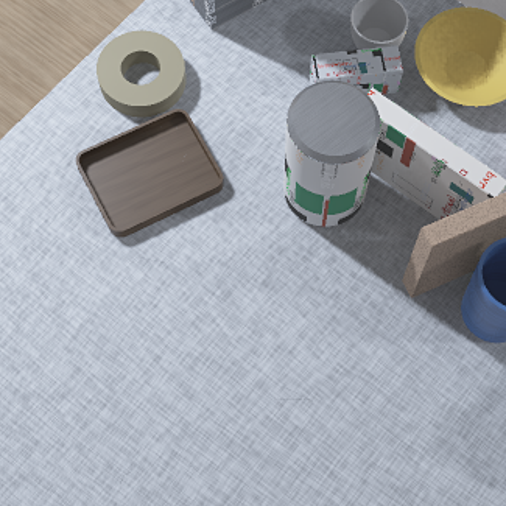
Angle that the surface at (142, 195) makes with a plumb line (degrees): 90
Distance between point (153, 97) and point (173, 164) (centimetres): 5.7
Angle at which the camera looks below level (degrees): 69
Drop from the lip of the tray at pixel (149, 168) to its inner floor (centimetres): 1.0
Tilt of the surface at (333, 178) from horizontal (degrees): 90
